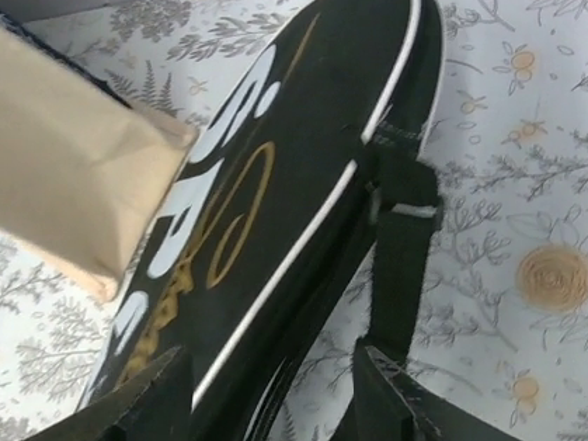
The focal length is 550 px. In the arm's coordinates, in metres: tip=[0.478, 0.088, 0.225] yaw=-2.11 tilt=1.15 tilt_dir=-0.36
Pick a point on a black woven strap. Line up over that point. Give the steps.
Black woven strap: pixel (407, 201)
Where the gripper would land: (399, 397)
Error right in the picture ≈ 0.034 m
Error up in the picture ≈ 0.056 m
Picture right, in the arm's axes = (cos(yaw), sin(yaw)) = (cos(-2.11), sin(-2.11)) = (-0.513, -0.858)
Picture up, in the arm's axes = (-sin(yaw), cos(yaw)) = (0.858, -0.513)
Move = error right · picture right + error up · picture up = 0.034 · (-0.513, -0.858) + 0.056 · (0.858, -0.513) = (0.031, -0.058) m
Target = tip + move = (0.478, 0.088) + (0.031, -0.058) = (0.509, 0.030) m
Distance to move = √(0.031² + (-0.058)²) = 0.066 m
Lined up to begin with (within 0.02 m)? 0.066 ≥ 0.02, so no
